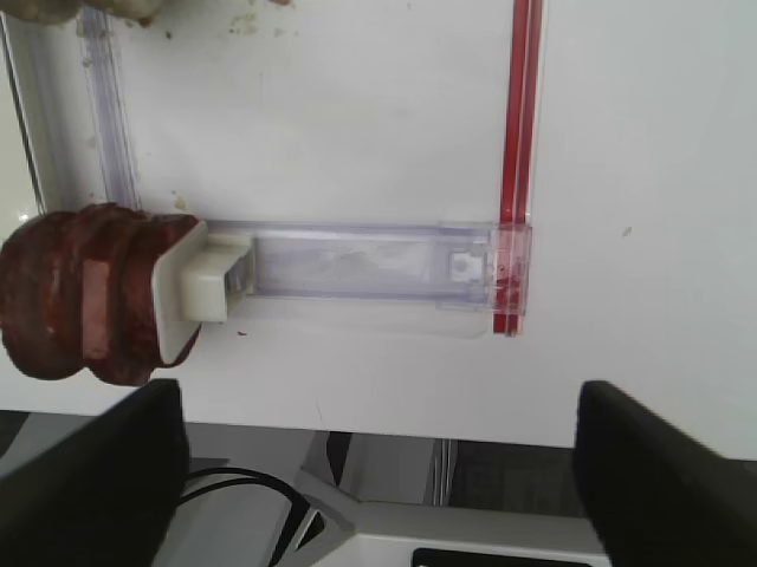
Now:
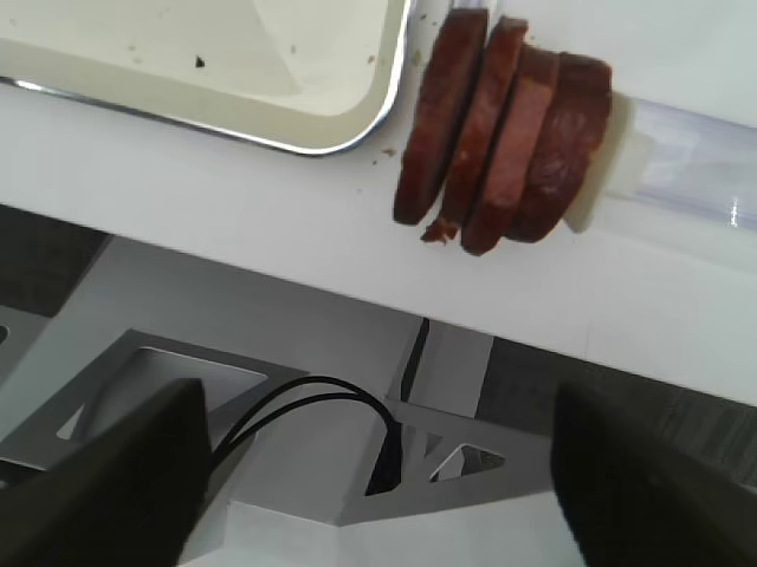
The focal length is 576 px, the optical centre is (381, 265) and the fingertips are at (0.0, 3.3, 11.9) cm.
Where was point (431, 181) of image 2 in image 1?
[42, 350]
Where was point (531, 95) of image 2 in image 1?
[94, 271]
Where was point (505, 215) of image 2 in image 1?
[107, 361]
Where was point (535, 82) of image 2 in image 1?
[94, 261]
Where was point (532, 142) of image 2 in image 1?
[104, 306]
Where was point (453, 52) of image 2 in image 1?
[7, 264]
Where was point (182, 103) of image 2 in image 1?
out of view
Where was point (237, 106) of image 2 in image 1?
out of view
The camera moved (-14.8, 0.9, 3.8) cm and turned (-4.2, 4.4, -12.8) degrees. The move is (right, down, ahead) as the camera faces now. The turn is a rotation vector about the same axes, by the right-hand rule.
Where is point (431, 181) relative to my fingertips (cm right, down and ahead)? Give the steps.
Same point in image 1: (42, 350)
Lens distortion: small
With the camera's turn undone = (42, 350) rotated by (4.2, -4.4, 12.8) degrees = (-25, 225)
Disparity in x = -25 - 431 = -456 px
Pixels from centre = -25 - 381 = -406 px
Depth = (focal length * move right - pixels from centre * move ahead) / disparity = (576 * (-14.8) - (-406) * 3.8) / (-456) = (-8524.8 - (-1542.8)) / (-456) = -6982 / (-456) = 15.3 cm
Right of the camera = (x - centre x) * depth / focal length = (431 - 381) * 15.3 / 576 = 1.3 cm
Down from the camera = (y - centre y) * depth / focal length = (181 - 265) * 15.3 / 576 = -2.2 cm
Offset = (right, down, depth) - fingertips = (1.3, -2.2, 15.3) - (0.0, 3.3, 11.9) = (1.3, -5.5, 3.4) cm
Between the fingers? no
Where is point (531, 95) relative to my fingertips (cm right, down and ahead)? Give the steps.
Same point in image 1: (94, 271)
Lens distortion: small
With the camera's turn undone = (94, 271) rotated by (4.2, -4.4, 12.8) degrees = (46, 156)
Disparity in x = 46 - 531 = -485 px
Pixels from centre = 46 - 381 = -335 px
Depth = (focal length * move right - pixels from centre * move ahead) / disparity = (576 * (-14.8) - (-335) * 3.8) / (-485) = (-8524.8 - (-1273)) / (-485) = -7251.8 / (-485) = 15.0 cm
Right of the camera = (x - centre x) * depth / focal length = (531 - 381) * 15.0 / 576 = 3.9 cm
Down from the camera = (y - centre y) * depth / focal length = (95 - 265) * 15.0 / 576 = -4.4 cm
Offset = (right, down, depth) - fingertips = (3.9, -4.4, 15.0) - (0.0, 3.3, 11.9) = (3.9, -7.7, 3.1) cm
Between the fingers? no
